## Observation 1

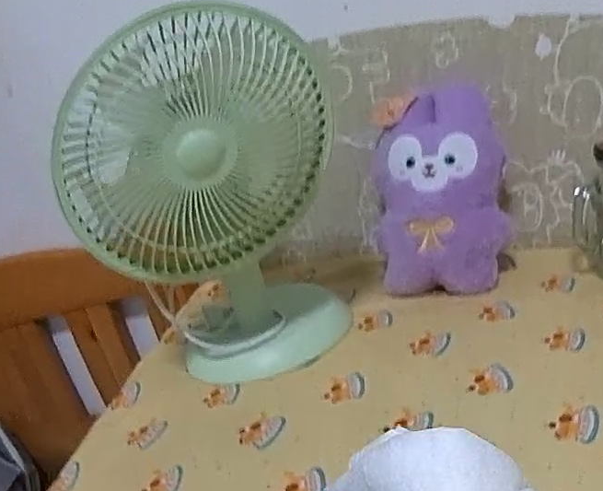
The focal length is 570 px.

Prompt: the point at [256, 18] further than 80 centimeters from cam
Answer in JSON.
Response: {"result": false}

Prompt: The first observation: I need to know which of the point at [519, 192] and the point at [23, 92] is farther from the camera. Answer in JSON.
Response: {"result": "point at [23, 92]"}

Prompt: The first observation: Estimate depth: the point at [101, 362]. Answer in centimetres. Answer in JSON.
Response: {"result_cm": 83.6}

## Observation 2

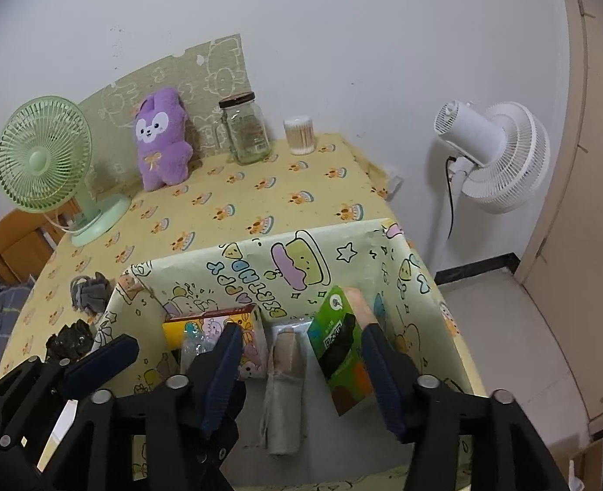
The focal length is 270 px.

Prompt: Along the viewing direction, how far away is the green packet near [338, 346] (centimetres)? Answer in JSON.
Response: {"result_cm": 15.9}

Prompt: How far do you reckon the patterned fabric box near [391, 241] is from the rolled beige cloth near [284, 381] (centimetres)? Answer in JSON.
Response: {"result_cm": 11.3}

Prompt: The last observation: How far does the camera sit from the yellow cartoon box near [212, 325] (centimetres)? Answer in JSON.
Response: {"result_cm": 17.2}

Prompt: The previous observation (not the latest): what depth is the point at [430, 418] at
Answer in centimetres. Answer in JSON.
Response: {"result_cm": 38.0}

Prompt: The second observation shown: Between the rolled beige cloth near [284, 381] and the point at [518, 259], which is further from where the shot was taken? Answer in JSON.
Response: {"result": "point at [518, 259]"}

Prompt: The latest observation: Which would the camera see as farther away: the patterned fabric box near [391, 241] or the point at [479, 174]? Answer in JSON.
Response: {"result": "point at [479, 174]"}

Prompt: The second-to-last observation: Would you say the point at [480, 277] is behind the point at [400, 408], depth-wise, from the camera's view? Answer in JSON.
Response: {"result": true}

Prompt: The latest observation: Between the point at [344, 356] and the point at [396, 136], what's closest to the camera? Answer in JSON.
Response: {"result": "point at [344, 356]"}

